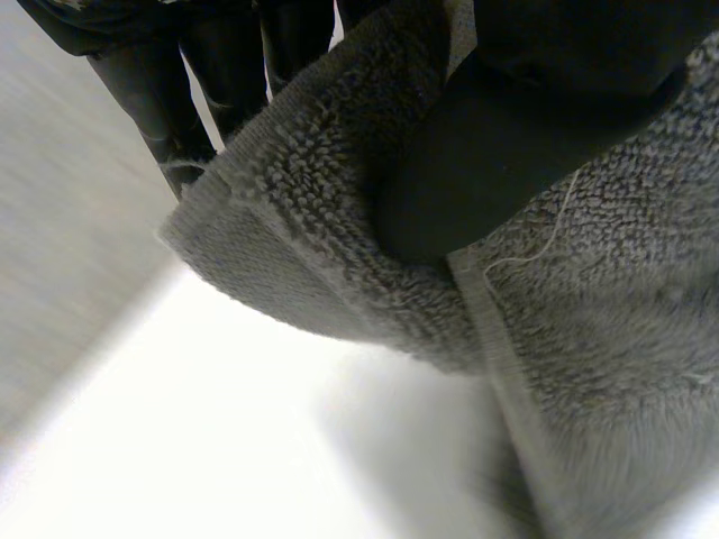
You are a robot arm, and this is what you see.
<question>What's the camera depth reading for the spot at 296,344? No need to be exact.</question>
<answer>16 inches</answer>
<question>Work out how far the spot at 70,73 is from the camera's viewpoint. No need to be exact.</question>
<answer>21 inches</answer>
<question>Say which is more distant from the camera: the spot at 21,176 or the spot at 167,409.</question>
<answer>the spot at 21,176</answer>
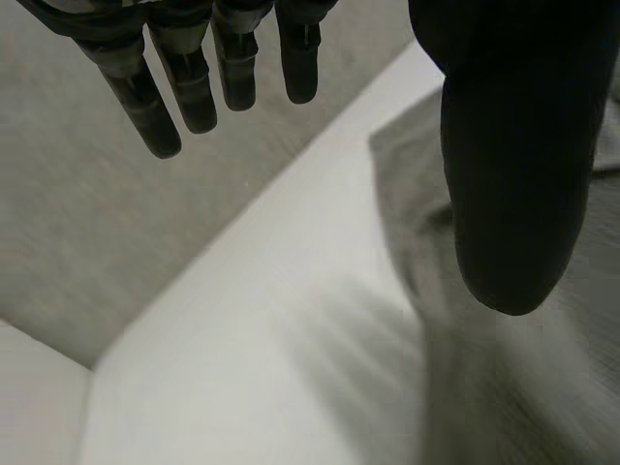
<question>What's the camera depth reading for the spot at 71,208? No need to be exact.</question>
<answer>25 inches</answer>
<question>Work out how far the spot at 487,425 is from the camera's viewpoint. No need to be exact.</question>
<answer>9 inches</answer>
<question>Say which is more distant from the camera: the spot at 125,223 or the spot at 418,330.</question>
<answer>the spot at 125,223</answer>
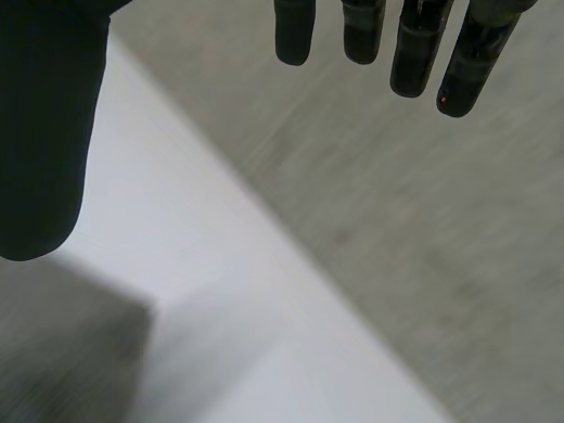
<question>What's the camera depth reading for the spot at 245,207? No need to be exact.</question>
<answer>28 inches</answer>
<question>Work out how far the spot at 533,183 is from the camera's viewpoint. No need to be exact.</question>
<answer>23 inches</answer>
